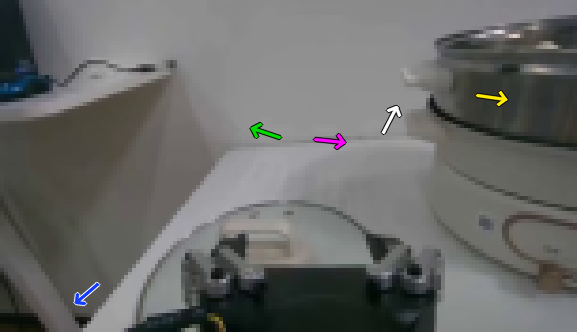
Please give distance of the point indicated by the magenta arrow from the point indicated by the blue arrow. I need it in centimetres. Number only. 113
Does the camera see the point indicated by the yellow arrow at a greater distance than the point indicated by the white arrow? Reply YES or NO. NO
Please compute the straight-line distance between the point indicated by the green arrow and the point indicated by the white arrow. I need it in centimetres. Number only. 33
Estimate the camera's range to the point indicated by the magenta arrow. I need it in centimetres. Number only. 68
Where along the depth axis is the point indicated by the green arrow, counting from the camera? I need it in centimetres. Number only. 72
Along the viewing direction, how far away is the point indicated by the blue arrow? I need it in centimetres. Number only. 107
